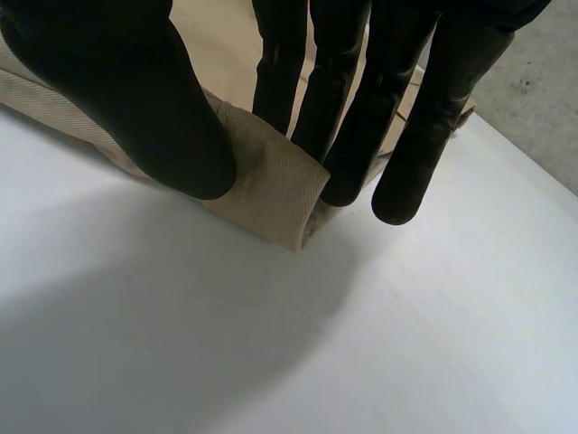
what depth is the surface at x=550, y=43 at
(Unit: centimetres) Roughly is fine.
Roughly 52 centimetres from the viewpoint.

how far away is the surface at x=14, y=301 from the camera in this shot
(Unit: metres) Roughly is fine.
0.09 metres.

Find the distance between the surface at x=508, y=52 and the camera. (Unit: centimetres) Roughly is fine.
About 56 centimetres from the camera.

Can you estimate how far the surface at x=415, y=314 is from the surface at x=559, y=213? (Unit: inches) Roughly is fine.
Around 14 inches.

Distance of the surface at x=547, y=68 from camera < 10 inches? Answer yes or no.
No

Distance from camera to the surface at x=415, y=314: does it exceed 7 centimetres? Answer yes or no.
Yes

